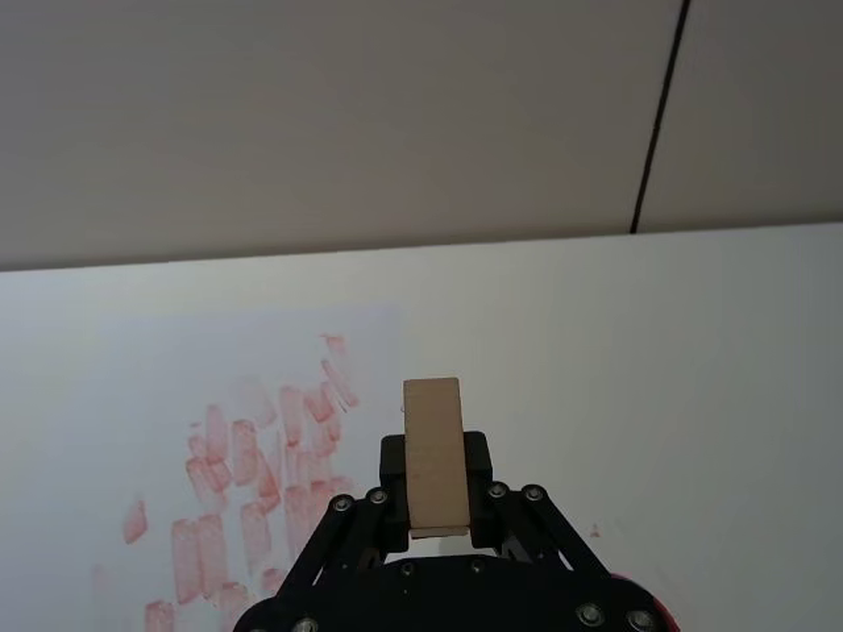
The breadth of the stamp is about 2 cm.
The longest side of the stamp is approximately 5 cm.
